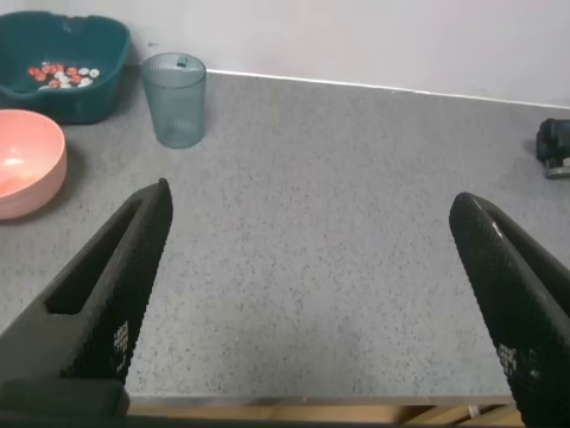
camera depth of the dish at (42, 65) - 24.7 inches.
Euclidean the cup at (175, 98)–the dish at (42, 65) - 12.2 inches.
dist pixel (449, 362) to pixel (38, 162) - 21.5 inches.
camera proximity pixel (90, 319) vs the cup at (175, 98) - Pixel (90, 319).
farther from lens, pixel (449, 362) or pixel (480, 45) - Pixel (480, 45).
